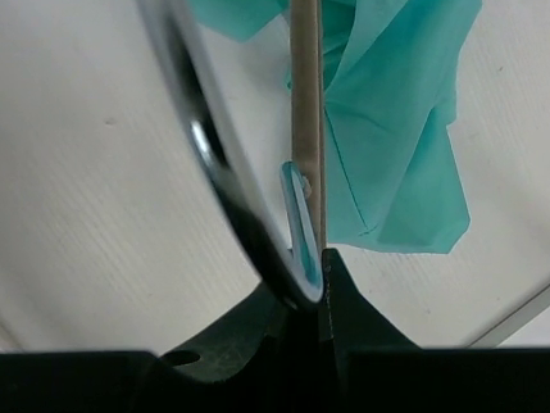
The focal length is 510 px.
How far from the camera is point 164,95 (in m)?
0.30

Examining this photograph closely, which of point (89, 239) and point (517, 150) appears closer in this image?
point (89, 239)

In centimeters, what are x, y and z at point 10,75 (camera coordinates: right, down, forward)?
(-14.1, -7.1, 28.5)

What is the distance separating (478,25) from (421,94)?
3.73 inches

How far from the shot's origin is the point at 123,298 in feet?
1.05

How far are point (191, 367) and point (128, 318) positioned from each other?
0.887 feet

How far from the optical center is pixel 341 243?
1.070ft

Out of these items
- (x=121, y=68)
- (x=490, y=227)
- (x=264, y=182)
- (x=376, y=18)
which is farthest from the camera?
(x=490, y=227)

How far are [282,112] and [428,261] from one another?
14.3 centimetres

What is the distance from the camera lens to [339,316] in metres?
0.09

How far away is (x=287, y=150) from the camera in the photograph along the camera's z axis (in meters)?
0.31

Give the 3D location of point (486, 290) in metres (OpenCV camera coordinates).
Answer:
(0.153, 0.061, 0.354)

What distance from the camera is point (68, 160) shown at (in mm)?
298

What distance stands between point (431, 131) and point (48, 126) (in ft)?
0.73

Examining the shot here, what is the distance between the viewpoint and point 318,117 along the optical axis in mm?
122

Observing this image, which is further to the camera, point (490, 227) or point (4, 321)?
point (490, 227)

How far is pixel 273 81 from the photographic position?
0.30 meters
